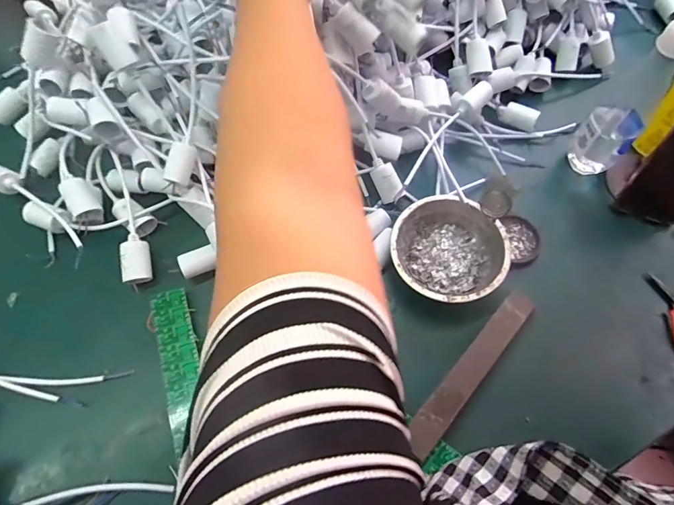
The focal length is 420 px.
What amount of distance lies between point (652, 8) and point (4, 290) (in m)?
0.922

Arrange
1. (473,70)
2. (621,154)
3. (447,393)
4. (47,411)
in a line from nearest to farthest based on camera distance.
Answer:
(447,393) → (47,411) → (621,154) → (473,70)

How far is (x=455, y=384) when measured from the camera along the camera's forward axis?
39.2 centimetres

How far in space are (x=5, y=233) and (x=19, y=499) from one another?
285 mm

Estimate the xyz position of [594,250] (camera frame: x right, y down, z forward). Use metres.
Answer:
(0.301, -0.003, 0.461)

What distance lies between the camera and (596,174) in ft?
1.621

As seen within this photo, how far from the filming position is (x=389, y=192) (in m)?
0.490

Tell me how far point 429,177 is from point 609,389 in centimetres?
31.7

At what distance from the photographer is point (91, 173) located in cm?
53.1

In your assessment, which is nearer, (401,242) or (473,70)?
(401,242)

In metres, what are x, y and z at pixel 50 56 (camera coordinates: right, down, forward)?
(-0.321, -0.221, 0.499)

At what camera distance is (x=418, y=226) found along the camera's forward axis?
485 mm

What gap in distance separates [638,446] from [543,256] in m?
0.214

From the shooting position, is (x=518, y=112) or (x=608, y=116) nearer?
(x=608, y=116)

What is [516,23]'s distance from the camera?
546 millimetres

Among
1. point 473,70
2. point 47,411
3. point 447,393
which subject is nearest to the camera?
point 447,393

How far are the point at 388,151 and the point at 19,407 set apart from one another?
0.476 m

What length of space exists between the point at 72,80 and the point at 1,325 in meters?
0.287

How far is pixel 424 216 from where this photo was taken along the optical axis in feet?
1.587

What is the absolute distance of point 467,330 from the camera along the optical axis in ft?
1.516

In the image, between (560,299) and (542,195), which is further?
(542,195)

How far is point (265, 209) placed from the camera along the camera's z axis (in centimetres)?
22.3

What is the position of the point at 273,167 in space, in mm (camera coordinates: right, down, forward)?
(-33, -46, 227)
